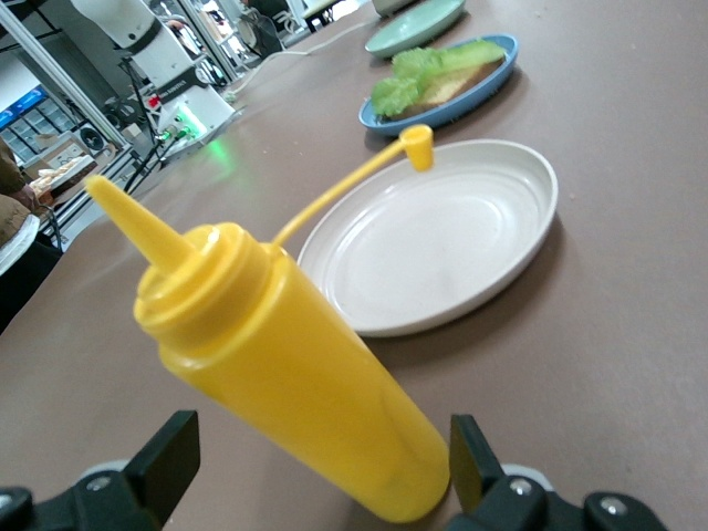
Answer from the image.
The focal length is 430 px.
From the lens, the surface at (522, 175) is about 12.1 inches away.
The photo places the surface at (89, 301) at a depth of 23.7 inches.
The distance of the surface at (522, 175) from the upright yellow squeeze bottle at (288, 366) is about 10.0 inches.
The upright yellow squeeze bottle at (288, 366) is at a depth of 4.5 inches.
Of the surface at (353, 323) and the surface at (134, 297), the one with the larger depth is the surface at (134, 297).
